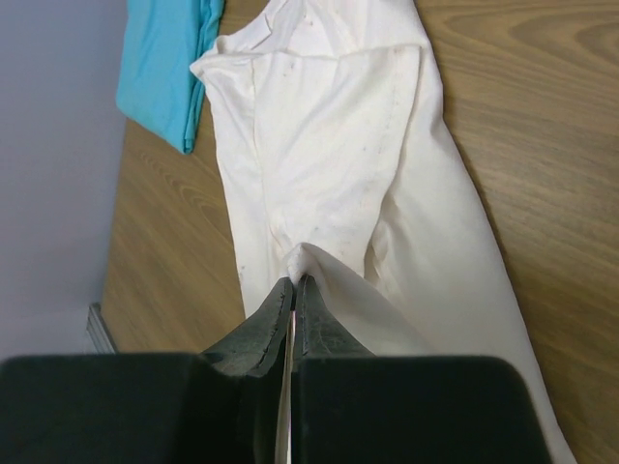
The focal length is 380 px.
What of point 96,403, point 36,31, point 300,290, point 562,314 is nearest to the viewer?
point 96,403

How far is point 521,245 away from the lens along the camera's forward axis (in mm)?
222

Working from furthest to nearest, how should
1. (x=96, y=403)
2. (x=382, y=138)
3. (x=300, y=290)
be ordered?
1. (x=382, y=138)
2. (x=300, y=290)
3. (x=96, y=403)

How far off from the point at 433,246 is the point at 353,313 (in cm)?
10.1

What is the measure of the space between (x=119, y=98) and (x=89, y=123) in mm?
108

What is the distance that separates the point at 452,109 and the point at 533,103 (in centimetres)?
4.9

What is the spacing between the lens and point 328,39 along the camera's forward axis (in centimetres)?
31.6

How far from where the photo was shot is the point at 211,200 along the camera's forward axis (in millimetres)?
470

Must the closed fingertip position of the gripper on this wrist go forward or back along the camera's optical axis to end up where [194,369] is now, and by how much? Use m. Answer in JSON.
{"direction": "back", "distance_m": 0.115}

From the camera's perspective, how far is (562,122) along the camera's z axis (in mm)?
206

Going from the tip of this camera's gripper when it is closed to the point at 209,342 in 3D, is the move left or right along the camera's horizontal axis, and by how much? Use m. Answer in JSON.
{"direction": "left", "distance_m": 0.124}

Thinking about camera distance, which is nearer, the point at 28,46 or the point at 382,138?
the point at 382,138

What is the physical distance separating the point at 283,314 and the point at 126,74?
0.633 meters

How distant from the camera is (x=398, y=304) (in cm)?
26.6

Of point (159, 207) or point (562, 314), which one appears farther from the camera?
point (159, 207)

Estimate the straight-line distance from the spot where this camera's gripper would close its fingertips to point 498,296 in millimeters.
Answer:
138

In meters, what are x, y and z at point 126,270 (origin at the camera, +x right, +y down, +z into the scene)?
(-0.334, 0.064, 0.686)

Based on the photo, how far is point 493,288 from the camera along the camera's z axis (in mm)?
225

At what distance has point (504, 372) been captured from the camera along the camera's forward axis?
33 mm

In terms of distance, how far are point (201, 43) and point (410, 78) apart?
0.296 metres

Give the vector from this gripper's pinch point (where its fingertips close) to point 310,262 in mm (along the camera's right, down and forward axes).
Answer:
(5, -9, -1)

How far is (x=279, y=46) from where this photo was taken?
14.26 inches

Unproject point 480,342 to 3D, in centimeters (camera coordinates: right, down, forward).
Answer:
(10.2, 6.5, 22.9)

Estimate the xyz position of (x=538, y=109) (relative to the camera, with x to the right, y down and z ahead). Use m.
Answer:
(0.128, -0.071, 0.214)

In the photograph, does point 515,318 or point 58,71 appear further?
point 58,71

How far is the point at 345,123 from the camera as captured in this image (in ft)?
0.995

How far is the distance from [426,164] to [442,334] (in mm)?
112
